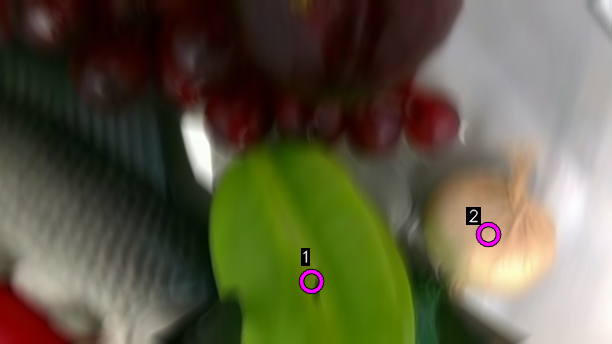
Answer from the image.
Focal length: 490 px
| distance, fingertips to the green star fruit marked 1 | 0.015 m |
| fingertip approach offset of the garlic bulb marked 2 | 0.024 m |
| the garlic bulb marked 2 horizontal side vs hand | Right |
